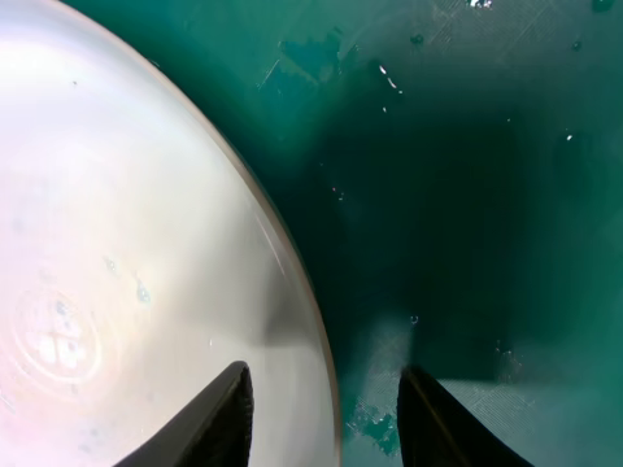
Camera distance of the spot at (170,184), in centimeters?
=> 10.0 cm
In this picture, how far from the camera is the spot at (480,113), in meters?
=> 0.082 m
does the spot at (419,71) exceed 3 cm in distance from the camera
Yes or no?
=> yes
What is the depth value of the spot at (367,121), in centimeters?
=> 8.9 cm
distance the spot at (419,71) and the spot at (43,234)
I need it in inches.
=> 4.1 in
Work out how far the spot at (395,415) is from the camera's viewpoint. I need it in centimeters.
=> 10.5 cm
